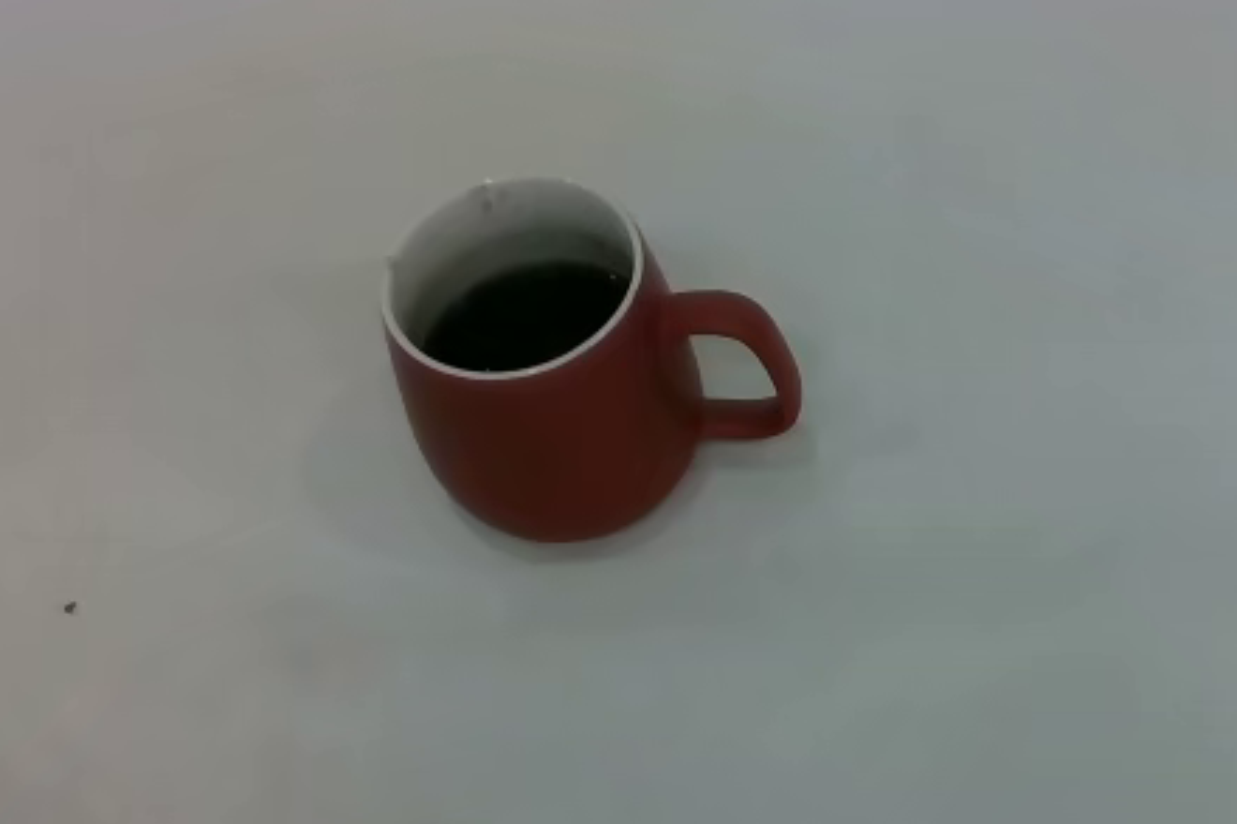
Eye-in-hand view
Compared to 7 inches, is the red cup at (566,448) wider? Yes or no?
No.
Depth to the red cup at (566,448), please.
20.8 inches.
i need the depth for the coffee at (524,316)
22.9 inches.
